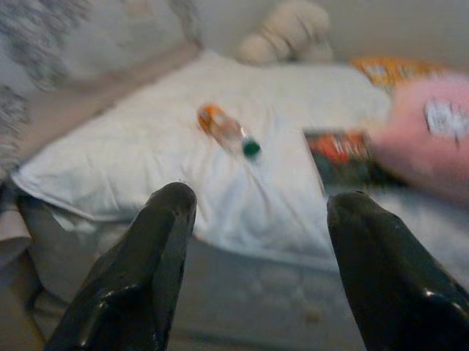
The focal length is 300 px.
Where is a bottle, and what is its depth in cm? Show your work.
Position in the image: (226, 129)
Edges: (219, 143), (238, 121)
Span in the image = √((238 - 219)² + (143 - 121)²) = 29 px
Actual span ≈ 5.9 cm
Depth = focal length · actual span / span in the image = 300 · 5.9 / 29 = 61.0 cm
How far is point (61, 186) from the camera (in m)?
0.492
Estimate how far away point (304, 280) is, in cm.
49.1
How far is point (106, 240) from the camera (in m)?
0.509
